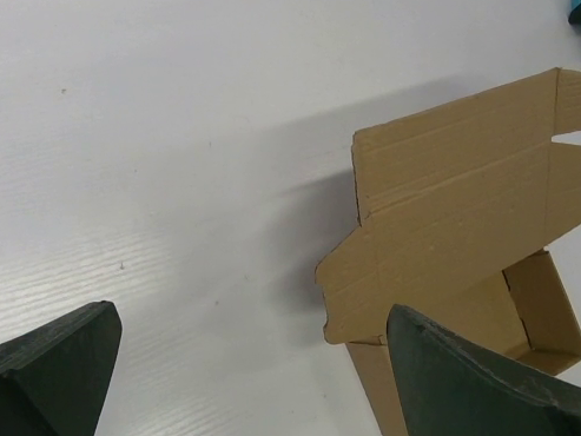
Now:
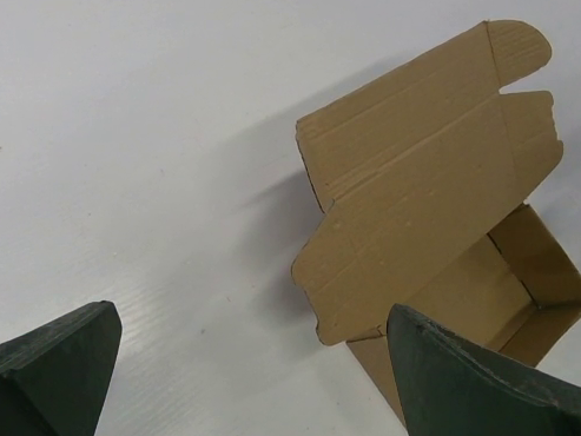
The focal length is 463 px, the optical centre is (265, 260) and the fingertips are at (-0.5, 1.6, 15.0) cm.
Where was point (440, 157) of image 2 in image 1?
[478, 191]
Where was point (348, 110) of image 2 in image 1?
[404, 131]
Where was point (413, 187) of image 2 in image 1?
[445, 215]
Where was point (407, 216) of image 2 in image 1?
[432, 240]
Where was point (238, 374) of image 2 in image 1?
[241, 349]
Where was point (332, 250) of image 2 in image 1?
[356, 258]
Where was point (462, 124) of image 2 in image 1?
[507, 163]
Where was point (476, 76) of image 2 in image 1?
[534, 119]
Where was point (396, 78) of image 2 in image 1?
[458, 108]
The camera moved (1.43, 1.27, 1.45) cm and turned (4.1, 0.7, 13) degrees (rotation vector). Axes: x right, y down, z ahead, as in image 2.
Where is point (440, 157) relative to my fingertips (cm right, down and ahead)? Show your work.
Match in image 1: (478, 191)
Lens distortion: small
With the camera's turn undone = (478, 191) rotated by (-4.1, -0.7, -13) degrees = (452, 180)
Shift in y = 180 - 157 = 23 px
Pixels from centre = 180 - 260 = -80 px
Depth = (focal length · move down - pixels from centre · move ahead) / shift = (463 · 1.27 - (-80) · 1.45) / 23 = (588.01 - (-116)) / 23 = 704.01 / 23 = 30.6 cm
Right of the camera = (x - centre x) · depth / focal length = (440 - 265) · 30.6 / 463 = 11.6 cm
Down from the camera = (y - centre y) · depth / focal length = (157 - 260) · 30.6 / 463 = -6.8 cm
Offset = (right, down, depth) - fingertips = (11.6, -6.8, 30.6) - (-0.5, 1.6, 15.0) = (12.1, -8.4, 15.6) cm
Between the fingers? no
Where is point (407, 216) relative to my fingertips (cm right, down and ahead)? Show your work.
Match in image 1: (432, 240)
Lens distortion: small
With the camera's turn undone = (432, 240) rotated by (-4.1, -0.7, -13) degrees = (420, 237)
Shift in y = 237 - 216 = 21 px
Pixels from centre = 237 - 260 = -23 px
Depth = (focal length · move down - pixels from centre · move ahead) / shift = (463 · 1.27 - (-23) · 1.45) / 21 = (588.01 - (-33.35)) / 21 = 621.36 / 21 = 29.6 cm
Right of the camera = (x - centre x) · depth / focal length = (407 - 265) · 29.6 / 463 = 9.1 cm
Down from the camera = (y - centre y) · depth / focal length = (216 - 260) · 29.6 / 463 = -2.8 cm
Offset = (right, down, depth) - fingertips = (9.1, -2.8, 29.6) - (-0.5, 1.6, 15.0) = (9.6, -4.4, 14.6) cm
Between the fingers? no
